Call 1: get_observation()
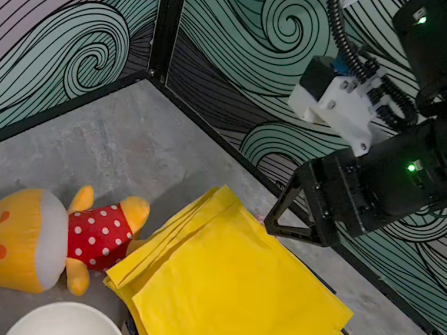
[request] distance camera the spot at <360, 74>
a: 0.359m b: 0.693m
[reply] a
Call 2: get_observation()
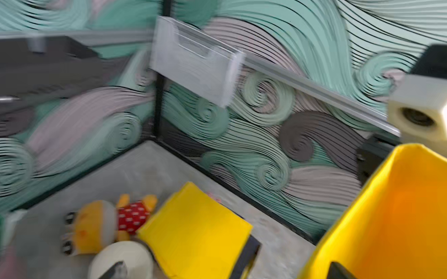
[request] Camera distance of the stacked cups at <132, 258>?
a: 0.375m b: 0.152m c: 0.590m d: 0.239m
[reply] a
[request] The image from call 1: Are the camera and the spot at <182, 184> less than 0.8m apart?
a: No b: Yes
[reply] b
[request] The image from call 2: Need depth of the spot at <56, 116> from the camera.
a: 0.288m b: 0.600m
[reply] b
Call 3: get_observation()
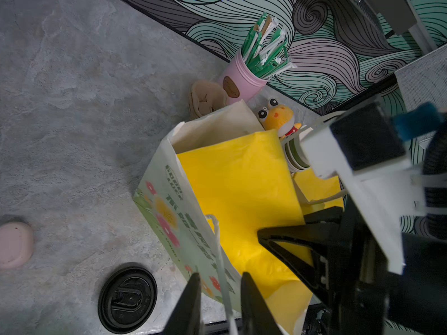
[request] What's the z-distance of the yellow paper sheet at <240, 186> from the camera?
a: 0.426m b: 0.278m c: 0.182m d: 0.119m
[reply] c
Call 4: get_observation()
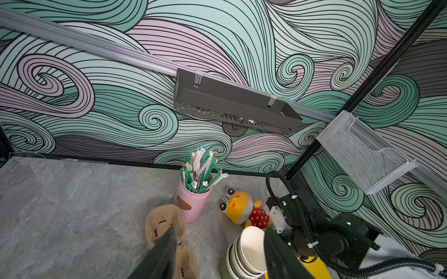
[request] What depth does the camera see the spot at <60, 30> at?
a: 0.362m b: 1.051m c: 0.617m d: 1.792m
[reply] a
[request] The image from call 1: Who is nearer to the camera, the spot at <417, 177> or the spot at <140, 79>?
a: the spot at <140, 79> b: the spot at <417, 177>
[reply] b
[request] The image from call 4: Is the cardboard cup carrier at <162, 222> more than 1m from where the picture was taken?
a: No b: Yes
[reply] a
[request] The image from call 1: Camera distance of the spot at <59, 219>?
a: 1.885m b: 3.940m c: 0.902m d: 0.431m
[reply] d
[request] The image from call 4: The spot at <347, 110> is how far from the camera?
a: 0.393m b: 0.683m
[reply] b
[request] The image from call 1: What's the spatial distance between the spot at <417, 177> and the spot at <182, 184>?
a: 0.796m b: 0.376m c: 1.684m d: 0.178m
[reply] b
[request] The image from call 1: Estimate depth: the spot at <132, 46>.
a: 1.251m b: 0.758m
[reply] b
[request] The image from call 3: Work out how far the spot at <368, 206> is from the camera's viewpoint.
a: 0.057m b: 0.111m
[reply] b
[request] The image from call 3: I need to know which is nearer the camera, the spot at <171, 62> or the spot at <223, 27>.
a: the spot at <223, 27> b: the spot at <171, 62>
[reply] b
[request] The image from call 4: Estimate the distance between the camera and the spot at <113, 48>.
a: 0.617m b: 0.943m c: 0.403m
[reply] c
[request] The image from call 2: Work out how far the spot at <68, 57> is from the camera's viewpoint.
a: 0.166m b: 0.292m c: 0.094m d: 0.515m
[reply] d
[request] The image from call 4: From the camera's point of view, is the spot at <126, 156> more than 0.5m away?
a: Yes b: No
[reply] a
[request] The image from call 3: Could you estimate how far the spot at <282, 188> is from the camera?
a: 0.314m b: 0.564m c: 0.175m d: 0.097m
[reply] c
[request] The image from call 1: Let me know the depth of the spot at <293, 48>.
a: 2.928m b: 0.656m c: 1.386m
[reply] b
